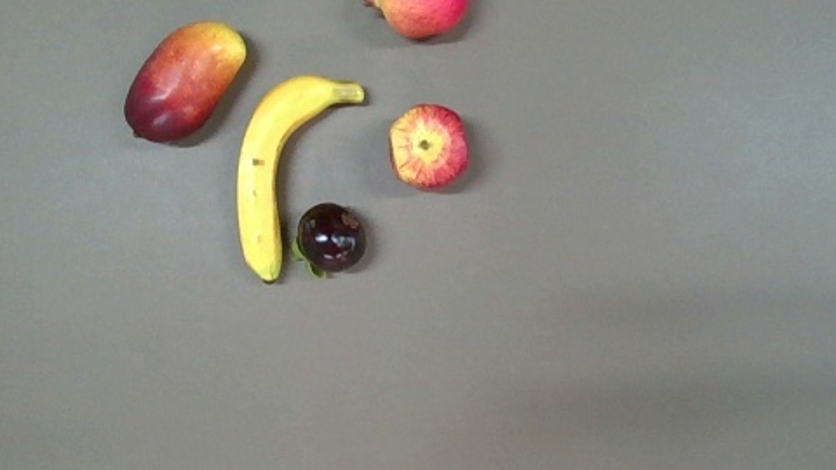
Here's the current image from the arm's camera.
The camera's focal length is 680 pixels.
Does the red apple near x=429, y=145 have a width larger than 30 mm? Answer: Yes.
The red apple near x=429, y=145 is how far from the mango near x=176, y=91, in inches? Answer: 8.5 in.
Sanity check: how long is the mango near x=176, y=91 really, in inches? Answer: 4.5 in.
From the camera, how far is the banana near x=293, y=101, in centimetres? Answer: 57.7 cm.
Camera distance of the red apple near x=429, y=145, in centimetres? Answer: 54.7 cm.
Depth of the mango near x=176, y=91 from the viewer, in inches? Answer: 22.0 in.
